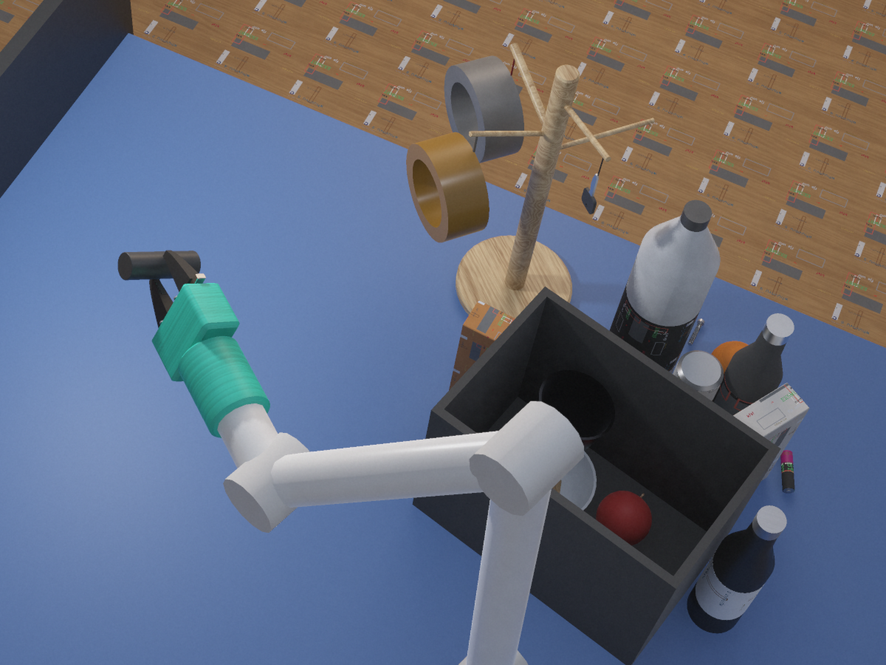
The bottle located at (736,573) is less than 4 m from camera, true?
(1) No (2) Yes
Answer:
2
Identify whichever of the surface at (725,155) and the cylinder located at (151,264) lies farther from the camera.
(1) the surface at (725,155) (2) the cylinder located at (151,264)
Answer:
1
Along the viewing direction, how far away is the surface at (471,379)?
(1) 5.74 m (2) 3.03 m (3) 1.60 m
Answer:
3
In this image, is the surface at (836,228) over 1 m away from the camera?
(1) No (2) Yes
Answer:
2
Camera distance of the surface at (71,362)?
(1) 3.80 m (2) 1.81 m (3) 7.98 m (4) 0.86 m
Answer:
2
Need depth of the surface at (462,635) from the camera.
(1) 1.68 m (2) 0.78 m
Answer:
1
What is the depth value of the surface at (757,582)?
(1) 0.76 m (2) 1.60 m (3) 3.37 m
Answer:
2
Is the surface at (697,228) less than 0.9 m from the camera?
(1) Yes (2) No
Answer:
2
